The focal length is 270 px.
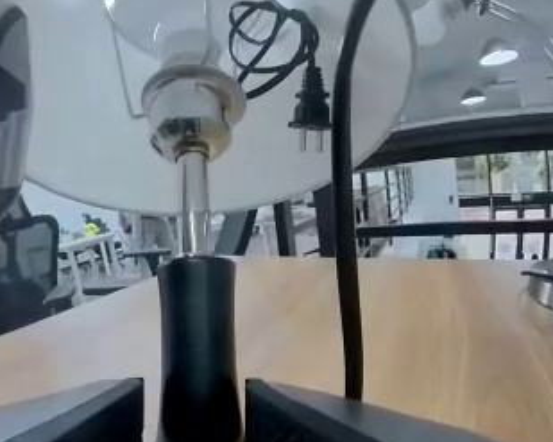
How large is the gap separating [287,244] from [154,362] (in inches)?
25.92

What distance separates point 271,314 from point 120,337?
0.222 meters

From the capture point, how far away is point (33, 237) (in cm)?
83.0

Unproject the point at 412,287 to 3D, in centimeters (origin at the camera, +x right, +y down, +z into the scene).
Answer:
(21.4, 9.7, 41.8)

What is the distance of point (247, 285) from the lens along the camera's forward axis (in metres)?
0.512

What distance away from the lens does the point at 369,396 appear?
0.202m

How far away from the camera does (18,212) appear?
2.618ft

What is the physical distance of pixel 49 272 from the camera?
85.6 centimetres

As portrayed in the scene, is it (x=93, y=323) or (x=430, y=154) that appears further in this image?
(x=430, y=154)

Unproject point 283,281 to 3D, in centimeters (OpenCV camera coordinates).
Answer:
(1.6, 11.5, 51.6)

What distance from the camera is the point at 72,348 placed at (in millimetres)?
280

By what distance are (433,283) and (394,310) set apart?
0.118 m

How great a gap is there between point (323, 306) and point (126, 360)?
0.901ft

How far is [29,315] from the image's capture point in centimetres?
77.7

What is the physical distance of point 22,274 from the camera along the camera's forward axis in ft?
2.568

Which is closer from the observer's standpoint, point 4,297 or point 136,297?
point 136,297

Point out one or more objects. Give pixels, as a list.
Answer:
- black stem [195,401]

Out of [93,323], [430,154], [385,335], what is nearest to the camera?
[385,335]
